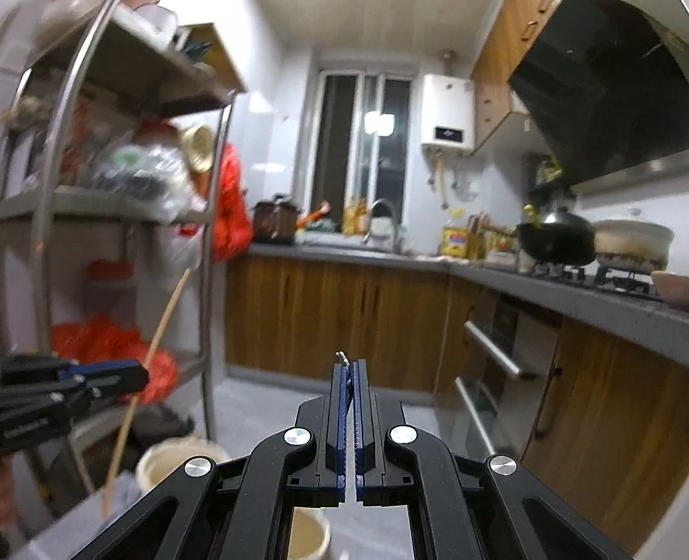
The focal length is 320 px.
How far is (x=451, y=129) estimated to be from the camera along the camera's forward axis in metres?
1.83

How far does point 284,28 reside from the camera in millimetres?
1790

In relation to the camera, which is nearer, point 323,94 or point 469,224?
point 469,224

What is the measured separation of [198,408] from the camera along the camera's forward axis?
1.32 metres

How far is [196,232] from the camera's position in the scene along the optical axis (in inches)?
39.66

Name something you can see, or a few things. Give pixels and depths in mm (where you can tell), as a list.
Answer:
- chopstick (163, 325)
- metal shelf rack (206, 315): 882 mm
- grey counter (610, 309): 307 mm

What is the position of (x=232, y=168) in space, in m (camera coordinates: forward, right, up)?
(1.419, -0.540, 0.540)

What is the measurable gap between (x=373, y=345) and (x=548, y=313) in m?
1.14

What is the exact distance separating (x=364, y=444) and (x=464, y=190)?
2.16 m

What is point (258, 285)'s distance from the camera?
5.495 feet

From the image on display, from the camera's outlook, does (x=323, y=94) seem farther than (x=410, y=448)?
Yes

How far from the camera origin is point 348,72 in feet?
7.13

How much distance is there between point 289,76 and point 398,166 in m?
1.06

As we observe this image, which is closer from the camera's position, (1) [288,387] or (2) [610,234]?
(2) [610,234]

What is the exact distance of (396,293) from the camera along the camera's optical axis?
1.58 m

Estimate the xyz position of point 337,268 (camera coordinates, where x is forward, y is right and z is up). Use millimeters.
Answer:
(1607, -34, 56)

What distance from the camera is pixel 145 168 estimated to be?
1.715ft

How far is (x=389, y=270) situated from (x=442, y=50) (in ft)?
5.84
